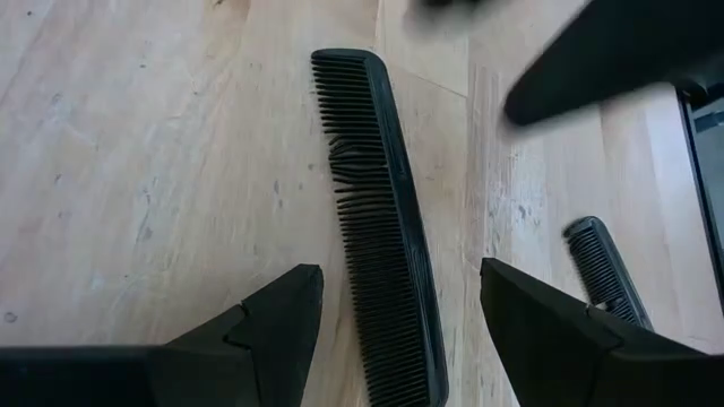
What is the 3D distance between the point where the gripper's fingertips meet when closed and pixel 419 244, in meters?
0.012

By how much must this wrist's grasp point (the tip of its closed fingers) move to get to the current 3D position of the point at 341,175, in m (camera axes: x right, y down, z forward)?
(-0.017, -0.029, 0.001)

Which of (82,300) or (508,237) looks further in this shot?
(508,237)

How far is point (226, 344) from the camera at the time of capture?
5.9cm

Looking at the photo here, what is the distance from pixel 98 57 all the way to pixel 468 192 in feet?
0.388

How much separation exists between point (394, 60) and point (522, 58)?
0.252 ft

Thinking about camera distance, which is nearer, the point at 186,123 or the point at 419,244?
the point at 186,123

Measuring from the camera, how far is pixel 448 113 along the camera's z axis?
139mm

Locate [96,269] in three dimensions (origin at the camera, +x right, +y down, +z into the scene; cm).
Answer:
(-5.9, 1.4, 8.0)

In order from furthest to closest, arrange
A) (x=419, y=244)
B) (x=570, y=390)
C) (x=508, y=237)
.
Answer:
1. (x=508, y=237)
2. (x=419, y=244)
3. (x=570, y=390)

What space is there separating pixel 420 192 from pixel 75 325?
0.099m

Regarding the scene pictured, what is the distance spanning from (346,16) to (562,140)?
116 millimetres

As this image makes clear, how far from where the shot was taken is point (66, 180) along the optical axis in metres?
0.080

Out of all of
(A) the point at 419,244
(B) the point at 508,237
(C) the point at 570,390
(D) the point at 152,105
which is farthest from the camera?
(B) the point at 508,237

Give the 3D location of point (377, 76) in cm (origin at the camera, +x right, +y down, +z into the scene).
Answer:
(0.4, -4.4, 12.2)

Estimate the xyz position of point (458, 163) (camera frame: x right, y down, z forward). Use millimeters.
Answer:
(35, -17, 137)

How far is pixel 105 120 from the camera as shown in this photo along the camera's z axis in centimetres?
8.6

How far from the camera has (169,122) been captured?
0.092 meters

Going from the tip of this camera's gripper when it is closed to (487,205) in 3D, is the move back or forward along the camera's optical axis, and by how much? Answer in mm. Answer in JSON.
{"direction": "forward", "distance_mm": 30}

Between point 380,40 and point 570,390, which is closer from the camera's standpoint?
point 570,390

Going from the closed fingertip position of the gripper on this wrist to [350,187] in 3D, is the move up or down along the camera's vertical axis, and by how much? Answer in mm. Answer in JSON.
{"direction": "up", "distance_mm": 25}

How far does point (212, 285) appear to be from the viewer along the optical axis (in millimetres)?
91

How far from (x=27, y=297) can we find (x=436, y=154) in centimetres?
11.7

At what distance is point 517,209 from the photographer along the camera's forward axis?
0.148 m

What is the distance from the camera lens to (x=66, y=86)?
84mm

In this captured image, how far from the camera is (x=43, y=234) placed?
3.03 inches

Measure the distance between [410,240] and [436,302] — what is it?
0.072ft
